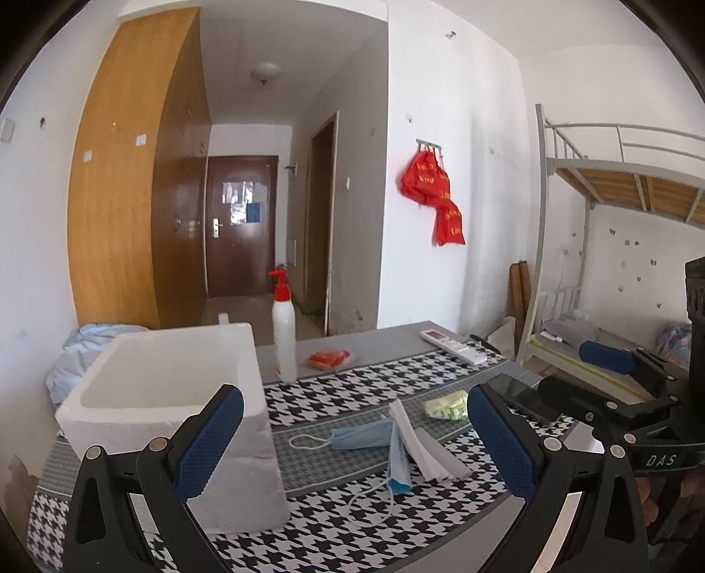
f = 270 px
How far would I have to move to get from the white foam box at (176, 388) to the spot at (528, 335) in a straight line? About 161 cm.
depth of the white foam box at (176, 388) About 26 cm.
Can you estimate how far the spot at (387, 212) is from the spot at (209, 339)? About 135 cm.
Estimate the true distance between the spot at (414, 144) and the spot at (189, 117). About 175 cm.
